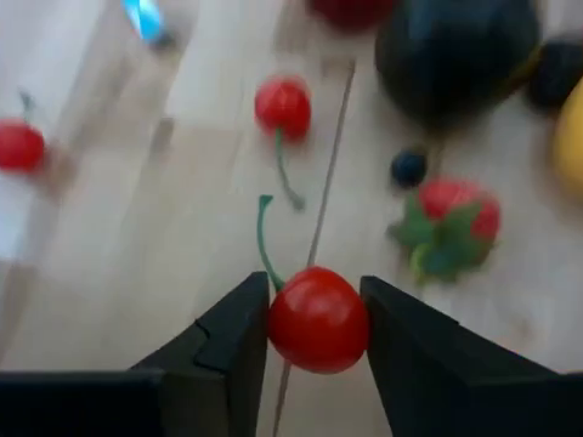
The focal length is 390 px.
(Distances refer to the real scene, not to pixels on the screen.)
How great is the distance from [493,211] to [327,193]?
61 mm

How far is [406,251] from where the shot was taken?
15.0 centimetres

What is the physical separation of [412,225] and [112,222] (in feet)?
0.408

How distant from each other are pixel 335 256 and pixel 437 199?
0.043m

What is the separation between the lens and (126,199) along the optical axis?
17.2 centimetres

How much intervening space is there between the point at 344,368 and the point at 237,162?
10.7 centimetres

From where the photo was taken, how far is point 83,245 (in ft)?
0.546

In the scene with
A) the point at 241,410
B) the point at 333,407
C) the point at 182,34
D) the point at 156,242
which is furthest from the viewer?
the point at 182,34

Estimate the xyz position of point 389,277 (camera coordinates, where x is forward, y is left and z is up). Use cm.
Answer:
(14.7, -3.6, -2.2)

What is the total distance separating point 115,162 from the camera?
0.588 ft

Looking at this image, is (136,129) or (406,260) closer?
(406,260)

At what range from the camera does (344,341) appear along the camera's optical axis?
88 mm

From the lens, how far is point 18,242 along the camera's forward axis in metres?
0.170

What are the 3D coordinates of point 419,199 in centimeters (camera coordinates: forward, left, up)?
(14.1, -4.5, 0.7)

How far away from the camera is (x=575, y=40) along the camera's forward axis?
15.4 cm

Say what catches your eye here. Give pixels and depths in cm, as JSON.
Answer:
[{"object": "red cherry", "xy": [315, 322], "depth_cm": 8.7}]

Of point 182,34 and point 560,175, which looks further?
point 182,34

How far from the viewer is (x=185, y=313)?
0.496 feet
